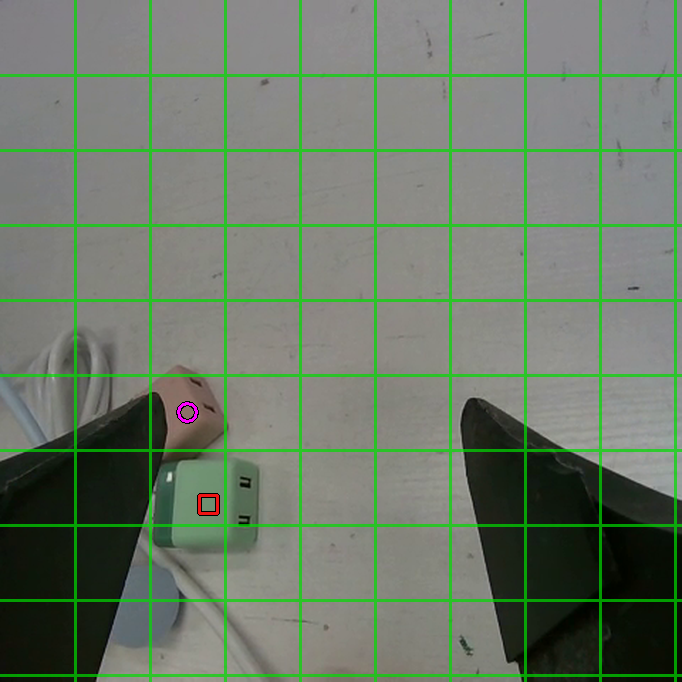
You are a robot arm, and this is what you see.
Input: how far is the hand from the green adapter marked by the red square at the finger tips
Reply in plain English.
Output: About 5.2in straight-line.
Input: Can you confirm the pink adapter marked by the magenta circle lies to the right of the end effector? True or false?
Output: false
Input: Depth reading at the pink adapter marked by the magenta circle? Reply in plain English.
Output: About 10.9in.
